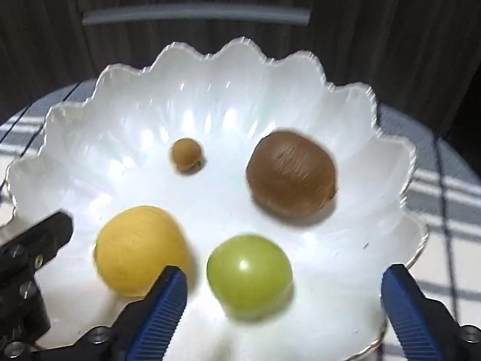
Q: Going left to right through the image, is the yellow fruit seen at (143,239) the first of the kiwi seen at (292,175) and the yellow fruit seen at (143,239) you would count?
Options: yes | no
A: yes
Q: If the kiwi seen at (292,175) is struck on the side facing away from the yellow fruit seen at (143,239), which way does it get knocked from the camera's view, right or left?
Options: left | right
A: left
